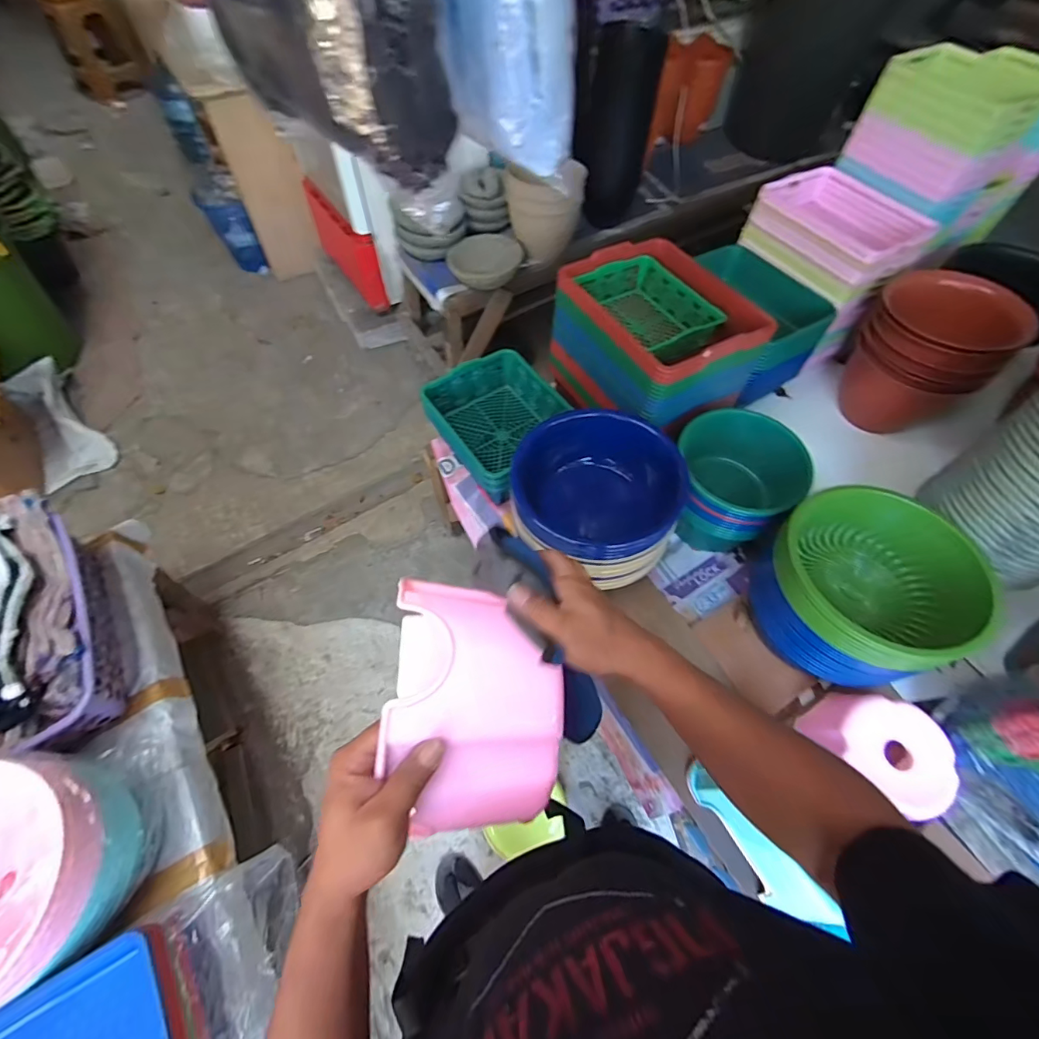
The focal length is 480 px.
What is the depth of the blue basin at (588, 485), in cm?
92.4
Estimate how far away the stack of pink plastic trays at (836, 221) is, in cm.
115.2
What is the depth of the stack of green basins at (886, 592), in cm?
82.9
